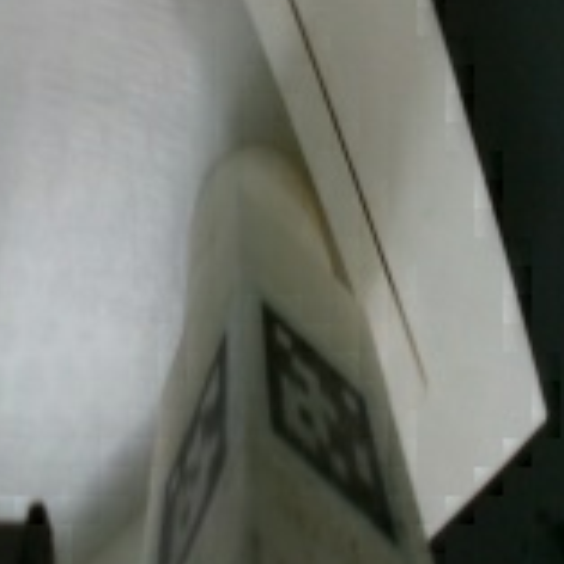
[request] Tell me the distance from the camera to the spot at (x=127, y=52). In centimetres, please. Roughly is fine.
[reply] 12 centimeters
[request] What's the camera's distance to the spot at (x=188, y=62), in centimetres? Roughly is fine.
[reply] 12 centimeters
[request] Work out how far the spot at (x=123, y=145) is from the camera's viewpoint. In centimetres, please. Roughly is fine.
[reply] 13 centimeters
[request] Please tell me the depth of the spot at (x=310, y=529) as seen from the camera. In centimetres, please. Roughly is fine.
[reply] 6 centimeters
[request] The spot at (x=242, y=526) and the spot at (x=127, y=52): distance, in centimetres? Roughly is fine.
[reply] 8 centimeters
